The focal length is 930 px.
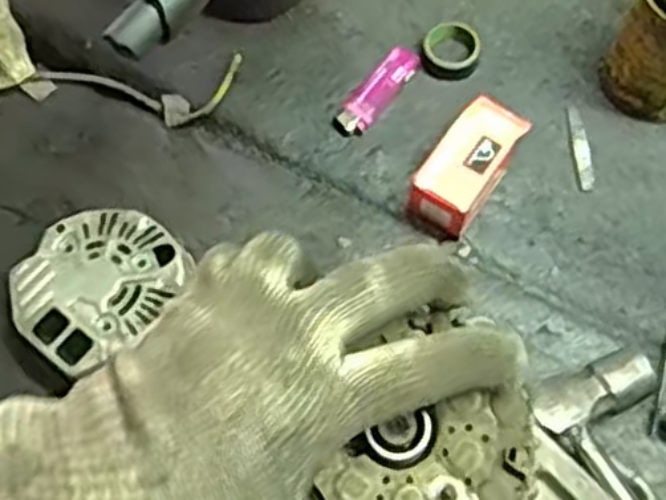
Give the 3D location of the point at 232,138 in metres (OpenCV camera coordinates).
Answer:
(-0.072, -0.081, 0.663)

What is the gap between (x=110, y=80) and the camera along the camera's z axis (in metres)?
0.701

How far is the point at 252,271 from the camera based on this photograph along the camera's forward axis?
13.47 inches

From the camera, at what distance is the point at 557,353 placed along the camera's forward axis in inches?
23.28

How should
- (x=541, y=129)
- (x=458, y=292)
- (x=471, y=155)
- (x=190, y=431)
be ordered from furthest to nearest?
(x=541, y=129)
(x=471, y=155)
(x=458, y=292)
(x=190, y=431)

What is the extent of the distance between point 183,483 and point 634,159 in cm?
44.9

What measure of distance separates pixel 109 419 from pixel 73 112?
42.9 centimetres

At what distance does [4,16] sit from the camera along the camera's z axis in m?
0.664

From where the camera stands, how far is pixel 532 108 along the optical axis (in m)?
0.663

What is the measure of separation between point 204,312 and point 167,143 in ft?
1.163

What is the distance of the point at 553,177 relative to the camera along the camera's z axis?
64.1cm

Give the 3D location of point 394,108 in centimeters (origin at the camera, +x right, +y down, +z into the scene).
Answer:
(4.5, -10.4, 66.7)

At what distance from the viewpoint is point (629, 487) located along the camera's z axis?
54.2 cm

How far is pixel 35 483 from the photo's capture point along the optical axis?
0.304m

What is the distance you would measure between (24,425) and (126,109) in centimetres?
40.7

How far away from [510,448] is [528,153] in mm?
344

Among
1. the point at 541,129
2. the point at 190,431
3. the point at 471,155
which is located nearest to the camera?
the point at 190,431

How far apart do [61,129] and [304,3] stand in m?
0.207

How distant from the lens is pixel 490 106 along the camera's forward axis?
0.617 m

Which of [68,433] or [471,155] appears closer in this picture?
[68,433]

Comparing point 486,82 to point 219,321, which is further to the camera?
point 486,82

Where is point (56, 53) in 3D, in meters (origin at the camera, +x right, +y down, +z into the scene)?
(-0.213, -0.152, 0.703)

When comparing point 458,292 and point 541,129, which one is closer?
point 458,292
